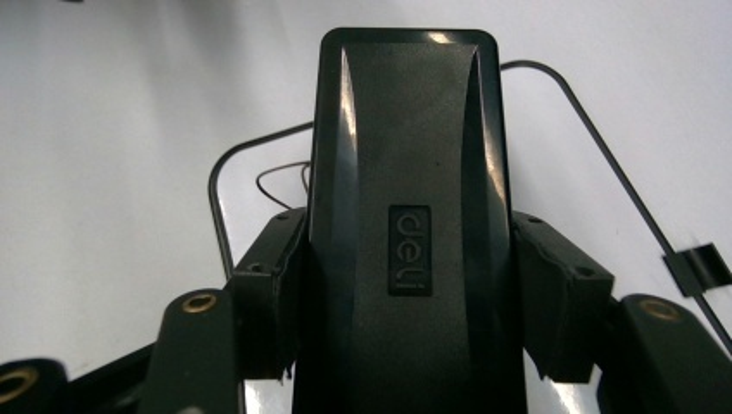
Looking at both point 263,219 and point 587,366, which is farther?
point 263,219

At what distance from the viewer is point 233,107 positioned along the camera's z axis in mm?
169

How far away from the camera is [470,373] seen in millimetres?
71

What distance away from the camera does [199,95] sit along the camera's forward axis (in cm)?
17.2

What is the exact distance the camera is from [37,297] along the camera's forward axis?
0.143 metres

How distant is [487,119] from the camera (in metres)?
0.086

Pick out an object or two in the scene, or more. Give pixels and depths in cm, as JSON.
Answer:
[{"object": "black eraser", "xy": [406, 173], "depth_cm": 8.3}]

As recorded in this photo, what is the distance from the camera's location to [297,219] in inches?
3.38

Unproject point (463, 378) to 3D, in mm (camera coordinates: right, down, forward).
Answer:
(19, 33, 71)

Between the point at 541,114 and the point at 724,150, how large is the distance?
7.9 centimetres

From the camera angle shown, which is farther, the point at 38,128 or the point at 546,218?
the point at 38,128

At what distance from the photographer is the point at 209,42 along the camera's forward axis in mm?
182

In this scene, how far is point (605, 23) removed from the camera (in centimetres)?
18.3

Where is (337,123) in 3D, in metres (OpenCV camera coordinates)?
(-0.006, -0.019, 0.086)

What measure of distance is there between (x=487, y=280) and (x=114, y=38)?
209mm

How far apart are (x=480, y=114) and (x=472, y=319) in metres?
0.046
